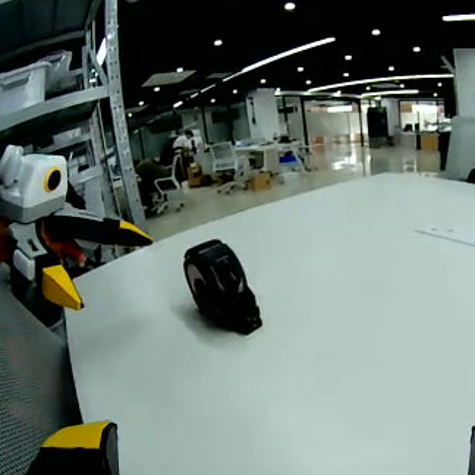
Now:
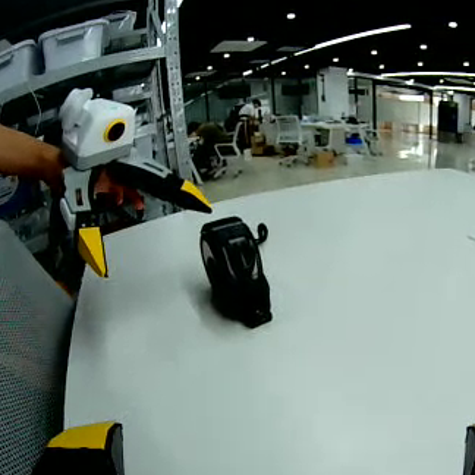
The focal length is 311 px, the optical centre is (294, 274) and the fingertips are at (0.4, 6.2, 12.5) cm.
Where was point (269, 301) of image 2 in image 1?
[258, 308]
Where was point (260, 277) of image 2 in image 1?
[245, 290]
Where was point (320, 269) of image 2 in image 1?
[291, 278]
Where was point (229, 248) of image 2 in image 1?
[217, 266]
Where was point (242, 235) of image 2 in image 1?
[226, 253]
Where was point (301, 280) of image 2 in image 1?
[277, 291]
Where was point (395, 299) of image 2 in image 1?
[364, 292]
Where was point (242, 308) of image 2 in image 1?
[234, 318]
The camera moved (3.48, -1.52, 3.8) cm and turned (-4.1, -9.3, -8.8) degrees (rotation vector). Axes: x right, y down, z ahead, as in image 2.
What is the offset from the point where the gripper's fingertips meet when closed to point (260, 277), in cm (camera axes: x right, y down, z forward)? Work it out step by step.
Same point in image 1: (245, 290)
Lens distortion: small
Corrected for the turn = (245, 290) rotated by (4.1, 9.3, 8.8) degrees = (296, 264)
Disparity in x = 296 - 260 = 36 px
Pixels from centre = 296 - 294 = 2 px
Depth = (focal length · move right - pixels from centre · move ahead) / disparity = (311 · 3.48 - 2 · 3.8) / 36 = (1082.28 - 7.6) / 36 = 1074.68 / 36 = 29.9 cm
Right of the camera = (x - centre x) · depth / focal length = (260 - 294) · 29.9 / 311 = -3.3 cm
Down from the camera = (y - centre y) · depth / focal length = (277 - 274) · 29.9 / 311 = 0.3 cm
Offset = (right, down, depth) - fingertips = (-3.3, 0.3, 29.9) - (0.4, 6.2, 12.5) = (-3.7, -5.9, 17.4) cm
Between the fingers? no
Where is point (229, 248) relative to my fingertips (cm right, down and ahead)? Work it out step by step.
Same point in image 1: (217, 266)
Lens distortion: small
Corrected for the turn = (217, 266) rotated by (4.1, 9.3, 8.8) degrees = (272, 237)
Disparity in x = 272 - 229 = 43 px
Pixels from centre = 272 - 294 = -22 px
Depth = (focal length · move right - pixels from centre · move ahead) / disparity = (311 · 3.48 - (-22) · 3.8) / 43 = (1082.28 - (-83.6)) / 43 = 1165.88 / 43 = 27.1 cm
Right of the camera = (x - centre x) · depth / focal length = (229 - 294) · 27.1 / 311 = -5.7 cm
Down from the camera = (y - centre y) · depth / focal length = (248 - 274) · 27.1 / 311 = -2.3 cm
Offset = (right, down, depth) - fingertips = (-5.7, -2.3, 27.1) - (0.4, 6.2, 12.5) = (-6.1, -8.5, 14.6) cm
Between the fingers? no
